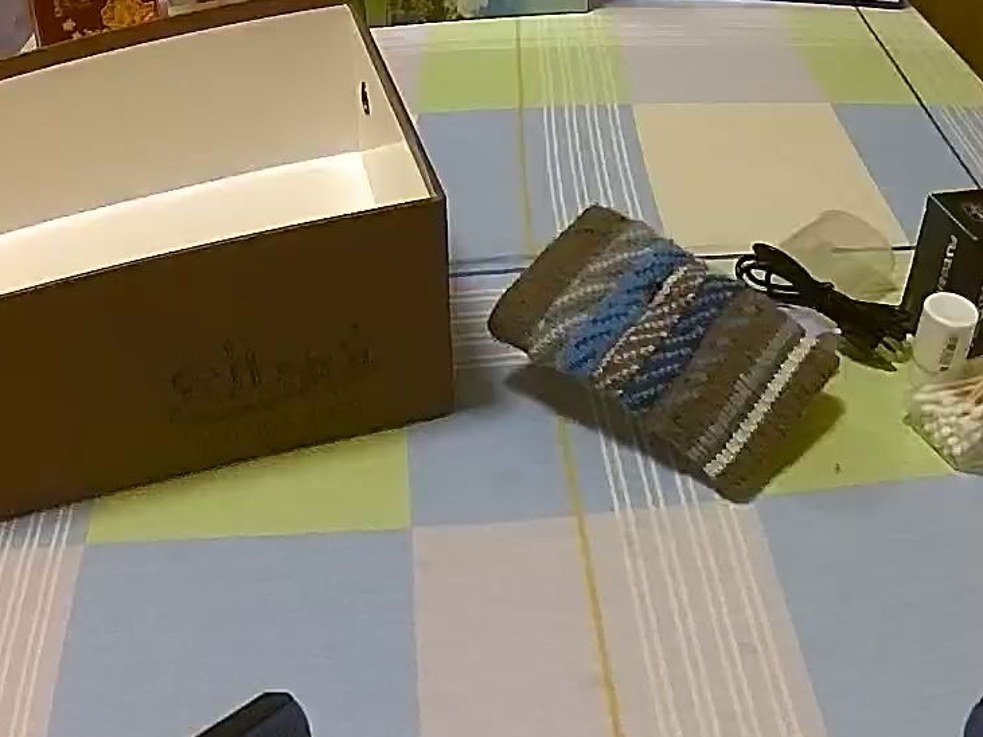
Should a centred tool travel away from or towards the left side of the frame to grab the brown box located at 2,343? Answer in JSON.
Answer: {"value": "towards"}
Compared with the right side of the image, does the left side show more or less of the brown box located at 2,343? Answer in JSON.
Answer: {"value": "more"}
